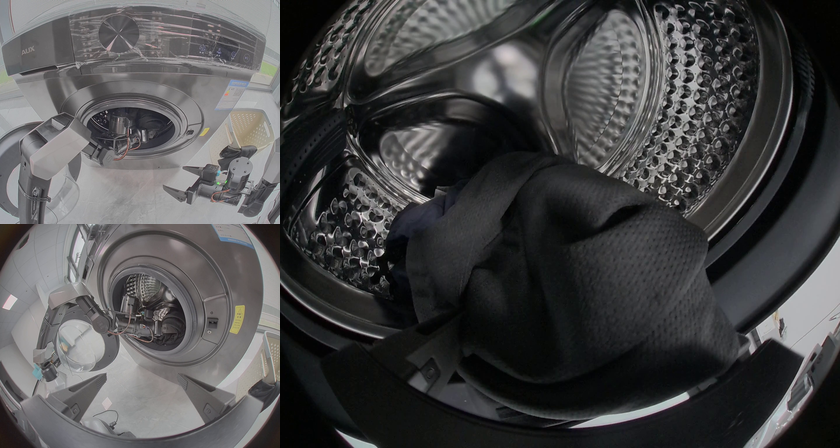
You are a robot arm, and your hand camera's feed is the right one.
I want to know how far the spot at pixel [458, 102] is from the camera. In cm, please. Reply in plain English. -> The estimated depth of the spot at pixel [458, 102] from the camera is 12.1 centimeters.
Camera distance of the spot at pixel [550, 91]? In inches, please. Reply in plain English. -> In camera coordinates, the spot at pixel [550, 91] has a depth of 5.6 inches.
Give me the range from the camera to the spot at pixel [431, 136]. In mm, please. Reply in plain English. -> Measured from the camera, the spot at pixel [431, 136] is 138 millimeters away.
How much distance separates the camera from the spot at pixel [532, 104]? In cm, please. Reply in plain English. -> In camera coordinates, the spot at pixel [532, 104] has a depth of 14.7 centimeters.
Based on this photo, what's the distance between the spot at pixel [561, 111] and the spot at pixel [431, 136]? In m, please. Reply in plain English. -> From the spot at pixel [561, 111] to the spot at pixel [431, 136] it is 0.172 meters.
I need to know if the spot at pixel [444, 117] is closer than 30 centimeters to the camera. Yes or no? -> yes
